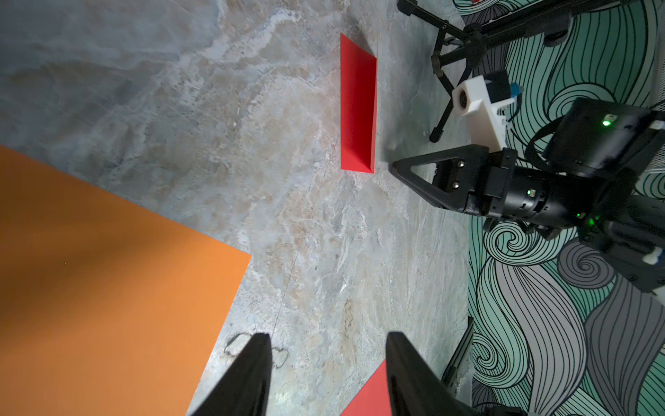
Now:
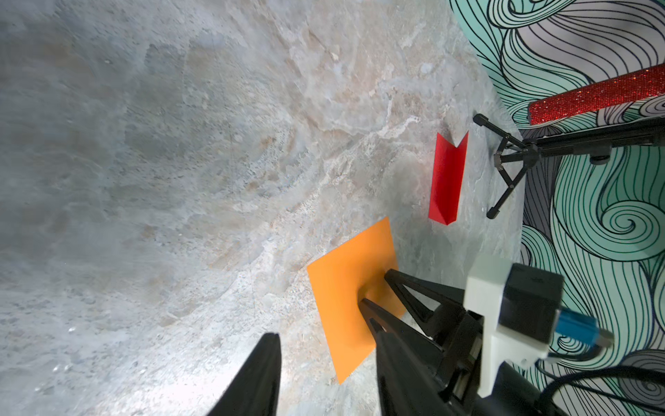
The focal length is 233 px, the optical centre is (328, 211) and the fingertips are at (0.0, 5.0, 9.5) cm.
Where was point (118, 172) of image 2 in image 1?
out of view
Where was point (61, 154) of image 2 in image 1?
out of view
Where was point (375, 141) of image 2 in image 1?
[201, 73]
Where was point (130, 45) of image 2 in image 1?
out of view
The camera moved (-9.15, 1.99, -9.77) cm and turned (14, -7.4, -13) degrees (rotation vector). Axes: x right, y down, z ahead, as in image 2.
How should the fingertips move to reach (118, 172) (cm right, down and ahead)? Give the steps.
Same point in image 1: out of view, so can't triangulate
Depth by eye ≈ 12.7 cm
Right of the camera = (x - centre x) · depth / focal length = (118 - 328) · 12.7 / 233 = -11.4 cm
Down from the camera = (y - centre y) · depth / focal length = (172 - 211) · 12.7 / 233 = -2.1 cm
Offset = (right, down, depth) - fingertips = (-11.4, -2.1, 12.7) - (0.0, 5.0, 9.5) = (-11.4, -7.1, 3.2) cm
Between the fingers? no
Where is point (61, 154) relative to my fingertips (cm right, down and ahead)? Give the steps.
Same point in image 1: out of view, so can't triangulate
Depth by eye ≈ 11.3 cm
Right of the camera = (x - centre x) · depth / focal length = (61 - 328) · 11.3 / 233 = -12.9 cm
Down from the camera = (y - centre y) · depth / focal length = (154 - 211) · 11.3 / 233 = -2.8 cm
Offset = (right, down, depth) - fingertips = (-12.9, -2.8, 11.3) - (0.0, 5.0, 9.5) = (-12.9, -7.8, 1.8) cm
Between the fingers? no
